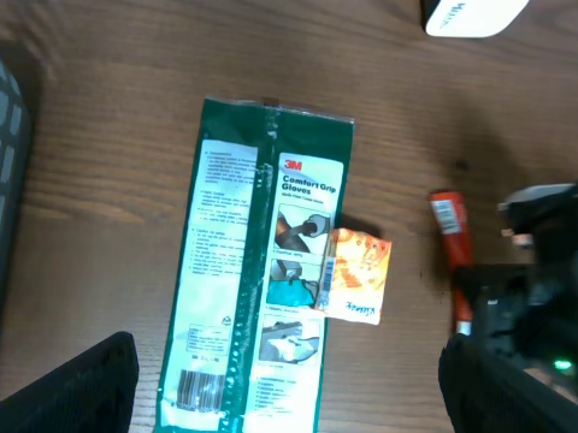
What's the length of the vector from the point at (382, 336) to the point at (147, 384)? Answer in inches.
8.2
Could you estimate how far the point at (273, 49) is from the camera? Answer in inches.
14.6
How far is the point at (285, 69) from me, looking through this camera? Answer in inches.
14.6
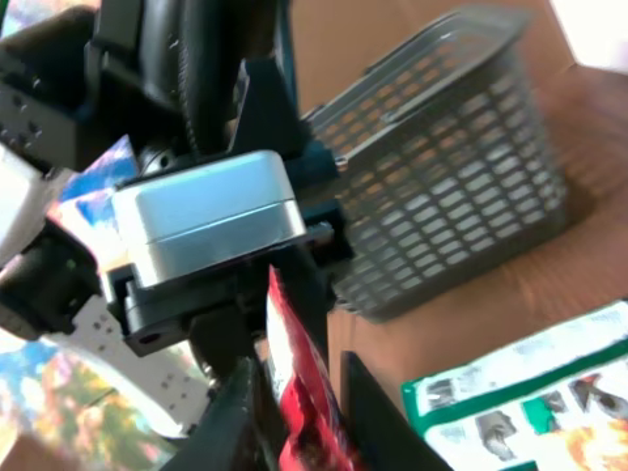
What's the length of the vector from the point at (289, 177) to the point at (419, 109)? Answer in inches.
15.0
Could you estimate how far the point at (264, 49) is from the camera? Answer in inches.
6.5
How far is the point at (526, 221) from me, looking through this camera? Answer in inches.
21.9
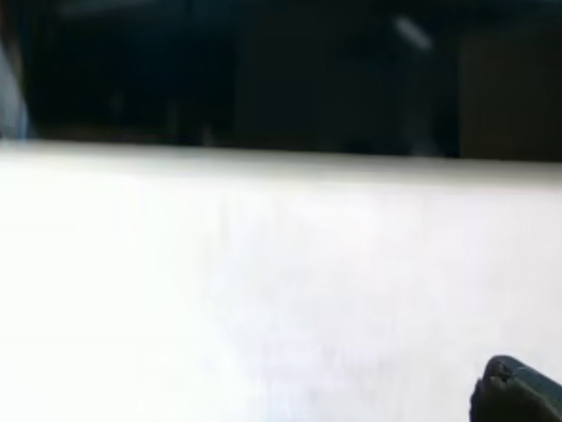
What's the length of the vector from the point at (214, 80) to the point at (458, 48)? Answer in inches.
12.0
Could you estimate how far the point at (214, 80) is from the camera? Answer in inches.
26.7
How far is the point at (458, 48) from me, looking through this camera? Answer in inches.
30.1
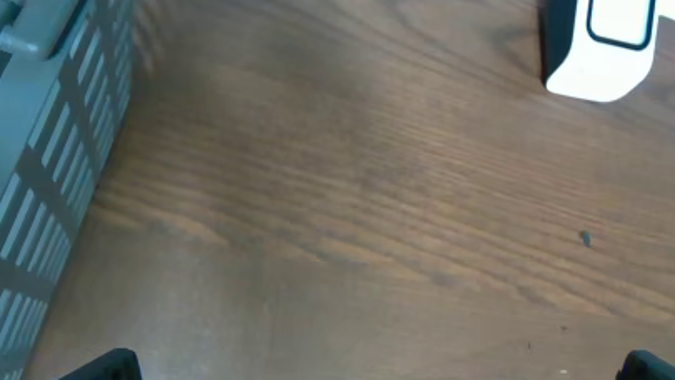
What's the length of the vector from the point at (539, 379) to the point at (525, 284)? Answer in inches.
3.1
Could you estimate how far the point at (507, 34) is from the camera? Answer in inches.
20.6
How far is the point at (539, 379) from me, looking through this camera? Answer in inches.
17.1
